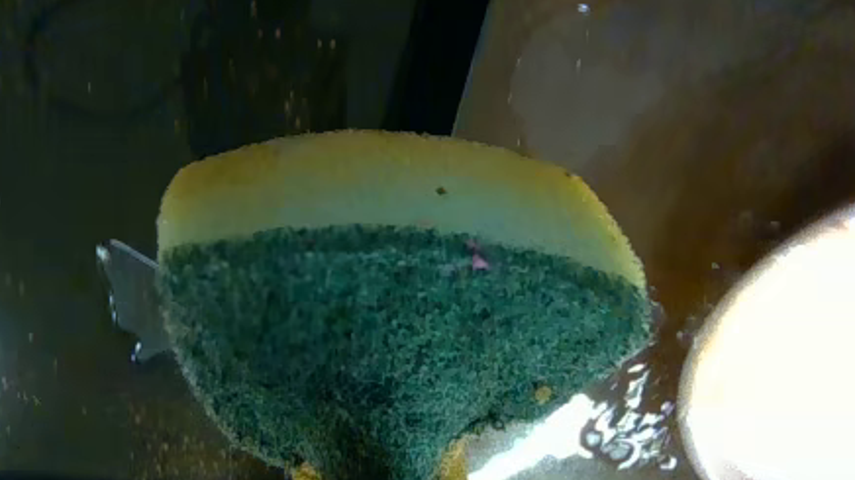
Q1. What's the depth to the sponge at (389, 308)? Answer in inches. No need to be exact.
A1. 3

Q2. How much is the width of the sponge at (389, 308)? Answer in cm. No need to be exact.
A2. 6

